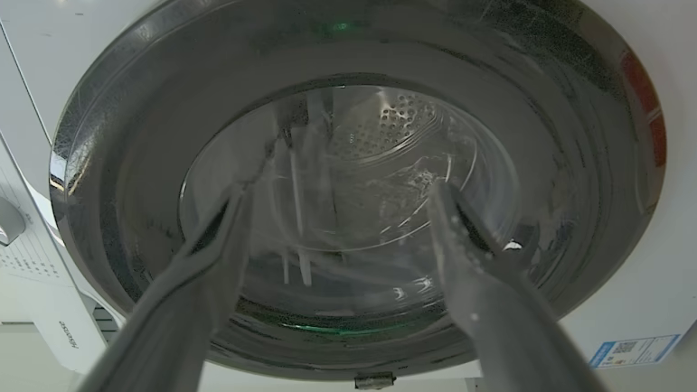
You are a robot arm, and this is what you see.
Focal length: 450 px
How much distance separates the camera from the point at x=321, y=241 in centimeters?
=> Around 49.0cm
What is the distance between the camera and the point at x=397, y=310 in centimeters?
=> Around 51.9cm
What's the depth to the point at x=30, y=163 in centimeters?
=> Around 37.2cm
Camera distance of the point at x=62, y=230 in centimeters?
=> Around 34.5cm
Does the point at x=535, y=35 lie beyond 33cm of the camera? Return a boolean.
=> False
how far is the point at x=364, y=251 from the point at x=62, y=230 in real life
(Unit: centimeters)
=> Around 29.8cm
If you measured from the camera, would the point at x=364, y=251 or the point at x=446, y=26 be closer?
=> The point at x=446, y=26
